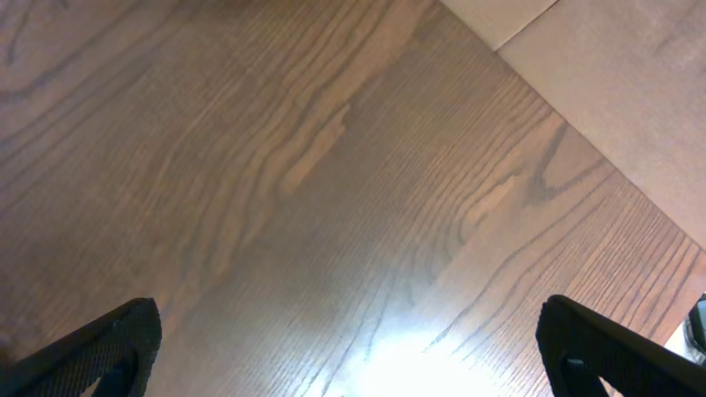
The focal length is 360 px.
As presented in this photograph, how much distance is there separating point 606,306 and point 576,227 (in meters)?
0.10

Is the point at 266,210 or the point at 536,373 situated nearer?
the point at 266,210

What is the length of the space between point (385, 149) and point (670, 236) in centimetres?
35.9

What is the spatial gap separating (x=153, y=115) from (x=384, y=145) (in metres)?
0.24

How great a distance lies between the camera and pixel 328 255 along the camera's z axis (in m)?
0.38

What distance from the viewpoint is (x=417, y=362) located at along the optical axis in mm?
391

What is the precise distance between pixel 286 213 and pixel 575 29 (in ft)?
1.04

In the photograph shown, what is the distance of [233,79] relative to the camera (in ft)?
1.22

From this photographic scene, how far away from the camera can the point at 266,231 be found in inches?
14.74

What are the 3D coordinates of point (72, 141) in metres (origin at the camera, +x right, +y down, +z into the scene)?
(-0.278, -0.055, 0.354)

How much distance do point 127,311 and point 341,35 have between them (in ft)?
1.20

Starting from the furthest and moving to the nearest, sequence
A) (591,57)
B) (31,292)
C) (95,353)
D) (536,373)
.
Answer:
(536,373)
(31,292)
(591,57)
(95,353)

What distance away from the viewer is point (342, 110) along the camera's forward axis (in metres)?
0.38

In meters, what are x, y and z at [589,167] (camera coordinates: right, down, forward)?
(0.278, -0.035, 0.412)

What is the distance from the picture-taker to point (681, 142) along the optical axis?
0.33 m

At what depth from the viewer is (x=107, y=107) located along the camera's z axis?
1.175 ft

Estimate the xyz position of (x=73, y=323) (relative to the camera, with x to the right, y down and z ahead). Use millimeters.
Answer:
(-277, 127, 355)

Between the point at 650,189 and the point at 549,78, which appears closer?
the point at 549,78

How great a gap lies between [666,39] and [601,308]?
294 millimetres

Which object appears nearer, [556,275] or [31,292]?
[31,292]

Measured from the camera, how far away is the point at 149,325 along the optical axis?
0.289 ft

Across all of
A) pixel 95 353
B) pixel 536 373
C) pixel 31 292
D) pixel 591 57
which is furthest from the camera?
pixel 536 373

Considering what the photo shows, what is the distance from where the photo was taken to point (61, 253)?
0.35 meters
